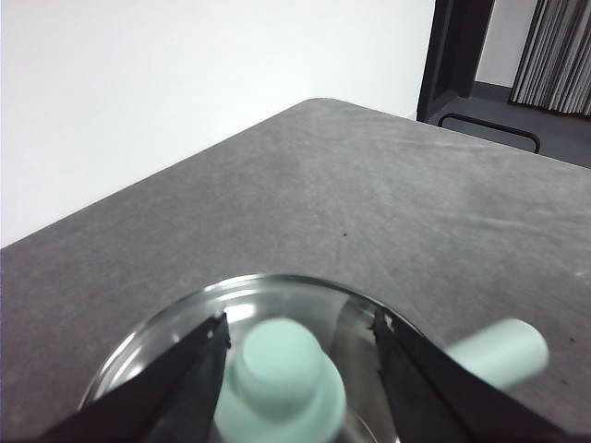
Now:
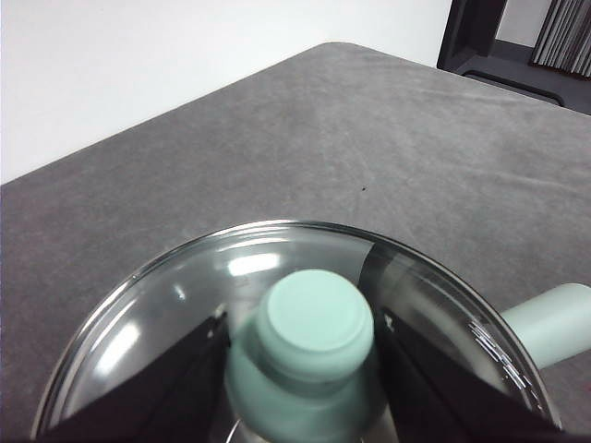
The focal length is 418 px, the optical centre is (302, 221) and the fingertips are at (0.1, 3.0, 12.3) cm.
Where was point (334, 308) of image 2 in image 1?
[294, 347]
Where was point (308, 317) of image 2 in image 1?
[275, 354]
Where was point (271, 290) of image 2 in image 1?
[246, 338]
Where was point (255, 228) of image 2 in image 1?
[240, 282]
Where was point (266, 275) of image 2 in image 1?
[248, 322]
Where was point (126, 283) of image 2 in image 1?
[132, 335]
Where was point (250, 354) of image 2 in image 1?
[234, 389]
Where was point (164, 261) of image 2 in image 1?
[163, 314]
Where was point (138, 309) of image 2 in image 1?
[144, 355]
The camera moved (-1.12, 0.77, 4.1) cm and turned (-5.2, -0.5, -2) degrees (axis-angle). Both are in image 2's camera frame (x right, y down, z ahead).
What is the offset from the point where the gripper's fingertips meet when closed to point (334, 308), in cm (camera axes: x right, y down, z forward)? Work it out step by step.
Same point in image 1: (294, 347)
Lens distortion: small
Corrected for the turn = (294, 347) rotated by (5.2, 0.5, 2) degrees = (294, 306)
Shift in x = 294 - 334 = -40 px
Pixels from centre = 294 - 302 = -8 px
Depth = (focal length * move right - pixels from centre * move ahead) / shift = (418 * (-1.12) - (-8) * 4.1) / (-40) = (-468.16 - (-32.8)) / (-40) = -435.36 / (-40) = 10.9 cm
Right of the camera = (x - centre x) * depth / focal length = (334 - 302) * 10.9 / 418 = 0.8 cm
Down from the camera = (y - centre y) * depth / focal length = (308 - 221) * 10.9 / 418 = 2.3 cm
From the fingertips = (right, down, depth) - fingertips = (0.8, 2.3, 10.9) - (0.1, 3.0, 12.3) = (0.7, -0.7, -1.4) cm
Between the fingers? maybe
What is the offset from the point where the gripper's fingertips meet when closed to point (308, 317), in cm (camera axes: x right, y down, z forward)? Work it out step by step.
Same point in image 1: (275, 354)
Lens distortion: small
Corrected for the turn = (275, 354) rotated by (5.2, 0.5, 2) degrees = (275, 312)
Shift in x = 275 - 308 = -33 px
Pixels from centre = 275 - 302 = -27 px
Depth = (focal length * move right - pixels from centre * move ahead) / shift = (418 * (-1.12) - (-27) * 4.1) / (-33) = (-468.16 - (-110.7)) / (-33) = -357.46 / (-33) = 10.8 cm
Right of the camera = (x - centre x) * depth / focal length = (308 - 302) * 10.8 / 418 = 0.2 cm
Down from the camera = (y - centre y) * depth / focal length = (317 - 221) * 10.8 / 418 = 2.5 cm
From the fingertips = (right, down, depth) - fingertips = (0.2, 2.5, 10.8) - (0.1, 3.0, 12.3) = (0.1, -0.5, -1.5) cm
Between the fingers? maybe
